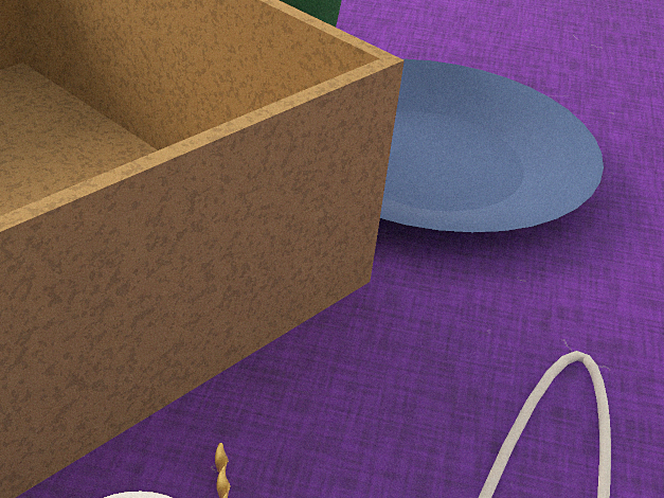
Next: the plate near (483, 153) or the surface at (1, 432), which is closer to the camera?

the surface at (1, 432)

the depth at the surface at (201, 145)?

0.359 meters

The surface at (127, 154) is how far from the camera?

0.567 meters

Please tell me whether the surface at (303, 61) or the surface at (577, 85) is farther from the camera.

the surface at (577, 85)

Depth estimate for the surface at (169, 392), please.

0.417 meters

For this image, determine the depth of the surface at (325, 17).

0.647 meters

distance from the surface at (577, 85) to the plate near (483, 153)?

0.132 meters

